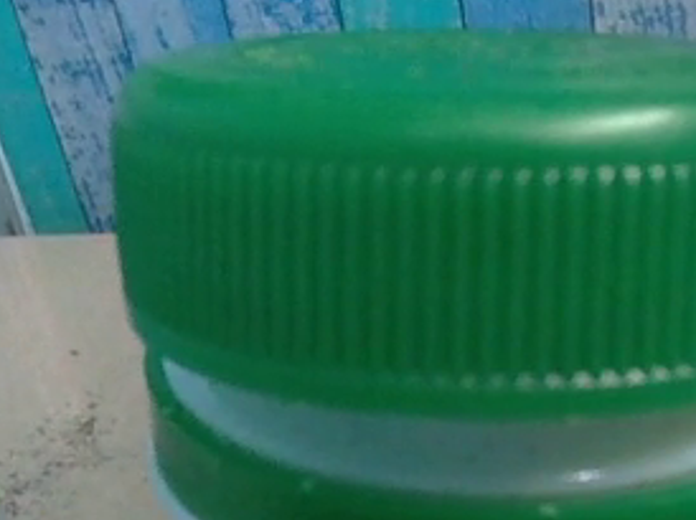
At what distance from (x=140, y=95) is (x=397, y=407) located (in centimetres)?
2.1

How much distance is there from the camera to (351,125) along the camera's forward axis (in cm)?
4.6

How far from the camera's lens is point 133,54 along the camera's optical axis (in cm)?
73.5

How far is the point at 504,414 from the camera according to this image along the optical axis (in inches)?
1.81

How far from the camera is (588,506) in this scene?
5.0cm

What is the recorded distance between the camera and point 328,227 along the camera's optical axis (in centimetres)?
4.7

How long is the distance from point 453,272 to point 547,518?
15mm

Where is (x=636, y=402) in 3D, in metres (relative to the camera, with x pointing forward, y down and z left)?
(0.046, 0.007, -0.014)

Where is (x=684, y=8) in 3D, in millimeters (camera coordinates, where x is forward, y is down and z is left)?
(587, -150, -201)

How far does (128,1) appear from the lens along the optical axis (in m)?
0.720

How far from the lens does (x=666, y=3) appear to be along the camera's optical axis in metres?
0.590

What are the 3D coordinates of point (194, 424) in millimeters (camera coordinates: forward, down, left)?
(58, 10, 9)

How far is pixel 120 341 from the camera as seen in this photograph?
54.6 centimetres

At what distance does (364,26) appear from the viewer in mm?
663

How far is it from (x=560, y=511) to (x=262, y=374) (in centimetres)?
1.7
